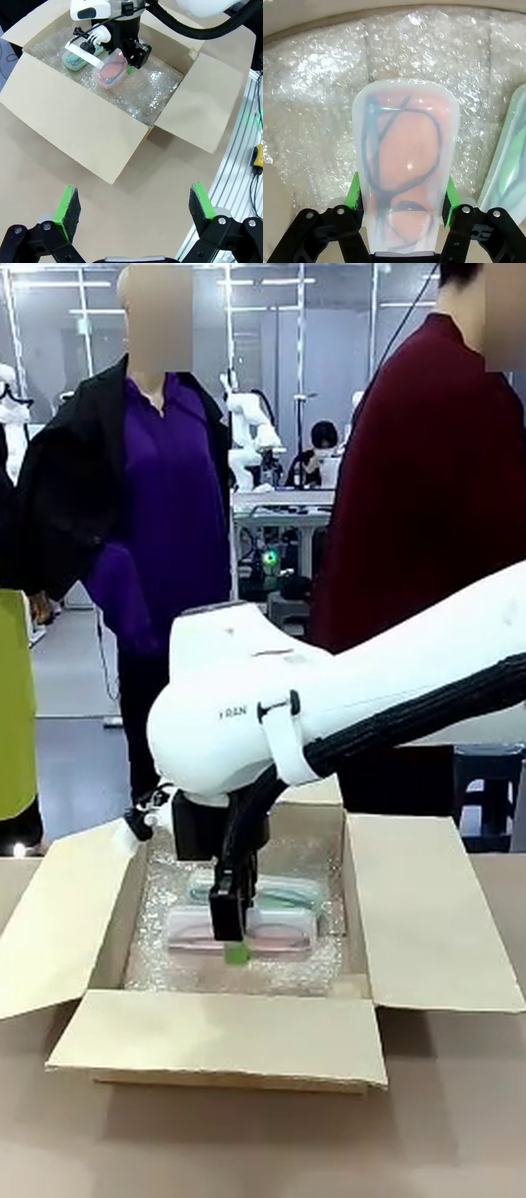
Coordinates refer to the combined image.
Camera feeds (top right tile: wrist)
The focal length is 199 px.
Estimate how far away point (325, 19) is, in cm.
11.8
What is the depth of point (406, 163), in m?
0.12
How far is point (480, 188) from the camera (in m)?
0.20
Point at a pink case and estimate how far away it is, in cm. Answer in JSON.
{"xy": [405, 159], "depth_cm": 11.5}
